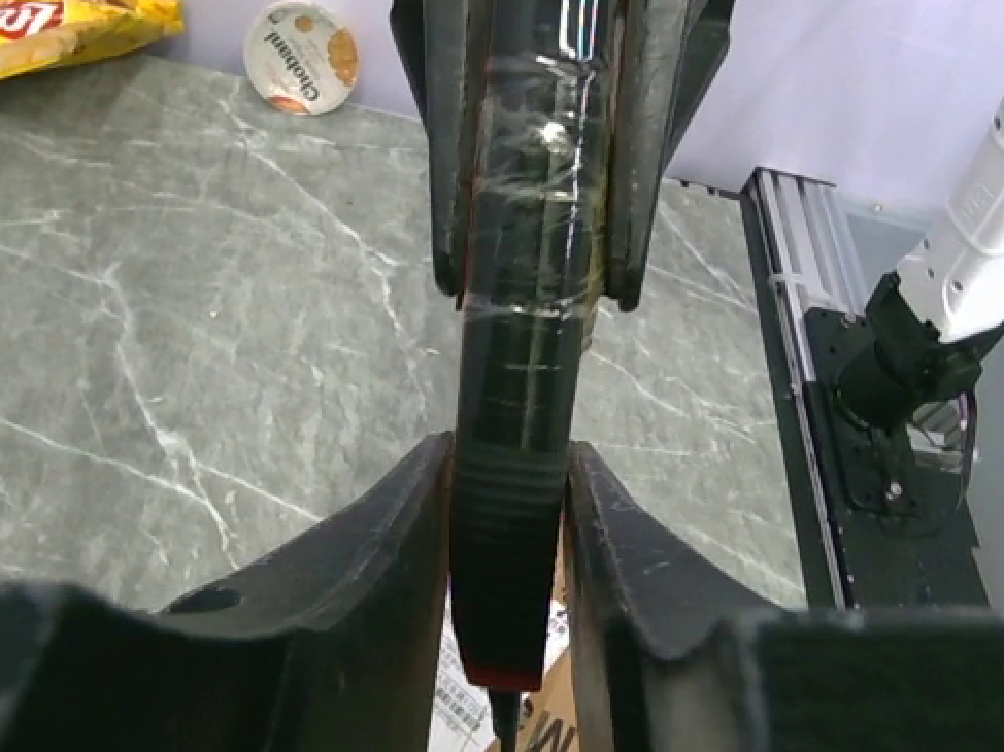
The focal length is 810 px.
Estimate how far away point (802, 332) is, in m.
0.704
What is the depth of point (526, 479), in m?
0.115
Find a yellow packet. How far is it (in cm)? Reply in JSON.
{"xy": [36, 27], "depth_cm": 58.1}
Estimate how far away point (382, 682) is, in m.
0.087
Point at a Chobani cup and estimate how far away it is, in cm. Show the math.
Location: (302, 56)
Edge pixels: (266, 100), (335, 20)
Size in the image = sqrt((335 - 266)^2 + (100 - 20)^2) = 106 px
True size ≈ 9.1 cm
Depth = focal length * true size / size in the image = 810 * 9.1 / 106 = 69.5 cm
